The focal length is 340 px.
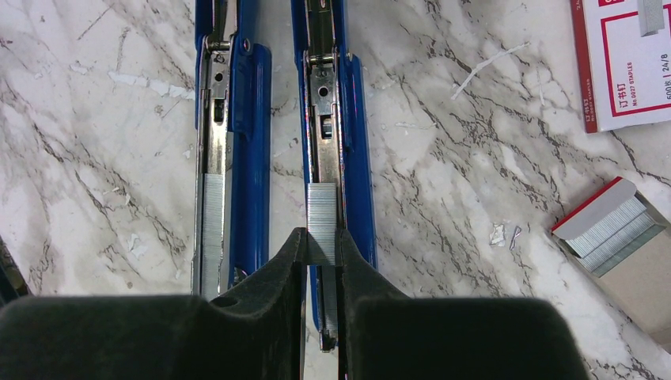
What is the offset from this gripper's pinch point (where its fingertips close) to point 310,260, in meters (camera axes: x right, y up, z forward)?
(-0.006, -0.010, -0.005)

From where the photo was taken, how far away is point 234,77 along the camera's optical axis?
158 mm

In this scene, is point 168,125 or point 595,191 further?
point 168,125

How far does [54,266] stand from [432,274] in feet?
0.779

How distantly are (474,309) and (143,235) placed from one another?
0.715ft

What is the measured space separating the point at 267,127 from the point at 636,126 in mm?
178

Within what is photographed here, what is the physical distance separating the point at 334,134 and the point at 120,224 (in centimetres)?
14.9

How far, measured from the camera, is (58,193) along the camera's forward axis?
8.47 inches

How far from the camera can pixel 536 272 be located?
0.560ft

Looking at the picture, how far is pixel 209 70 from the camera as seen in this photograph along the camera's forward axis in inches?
6.42

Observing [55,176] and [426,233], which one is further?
[55,176]

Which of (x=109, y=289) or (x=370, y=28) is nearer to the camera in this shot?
(x=370, y=28)

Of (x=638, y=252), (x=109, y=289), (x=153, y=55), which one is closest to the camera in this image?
(x=638, y=252)

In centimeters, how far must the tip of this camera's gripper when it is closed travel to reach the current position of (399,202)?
5.0

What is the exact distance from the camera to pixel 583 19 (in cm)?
14.9

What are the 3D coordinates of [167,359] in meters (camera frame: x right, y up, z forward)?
(-0.016, -0.016, 0.032)

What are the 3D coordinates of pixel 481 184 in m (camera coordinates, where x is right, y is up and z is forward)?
(0.072, 0.004, 0.171)

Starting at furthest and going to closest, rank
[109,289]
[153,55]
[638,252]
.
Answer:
[109,289], [153,55], [638,252]

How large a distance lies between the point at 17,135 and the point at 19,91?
28 mm

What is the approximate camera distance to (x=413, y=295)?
0.598ft

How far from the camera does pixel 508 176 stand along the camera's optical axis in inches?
6.64

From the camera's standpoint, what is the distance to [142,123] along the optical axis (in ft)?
0.657

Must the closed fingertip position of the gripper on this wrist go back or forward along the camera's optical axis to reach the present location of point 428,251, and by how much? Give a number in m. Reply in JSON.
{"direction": "forward", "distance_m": 0.030}

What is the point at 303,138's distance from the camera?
15.9 cm

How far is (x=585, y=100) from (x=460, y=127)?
5.5 centimetres

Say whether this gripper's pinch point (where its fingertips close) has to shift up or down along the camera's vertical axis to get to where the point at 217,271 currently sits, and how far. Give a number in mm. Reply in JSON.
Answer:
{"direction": "down", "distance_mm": 20}

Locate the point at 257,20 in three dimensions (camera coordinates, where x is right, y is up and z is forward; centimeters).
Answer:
(-4.3, 9.1, 18.3)
